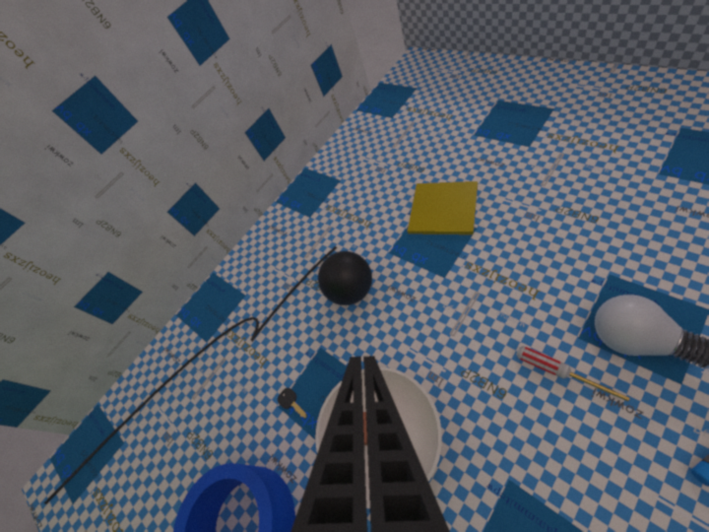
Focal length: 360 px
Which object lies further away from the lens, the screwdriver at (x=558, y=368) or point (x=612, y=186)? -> Point (x=612, y=186).
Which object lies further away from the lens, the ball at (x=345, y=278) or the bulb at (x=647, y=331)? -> The ball.
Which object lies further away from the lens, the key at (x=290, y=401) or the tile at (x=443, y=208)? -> The tile.
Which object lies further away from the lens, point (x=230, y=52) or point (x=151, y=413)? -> Point (x=230, y=52).
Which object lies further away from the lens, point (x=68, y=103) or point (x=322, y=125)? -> Point (x=322, y=125).
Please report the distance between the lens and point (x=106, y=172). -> 0.539 meters.
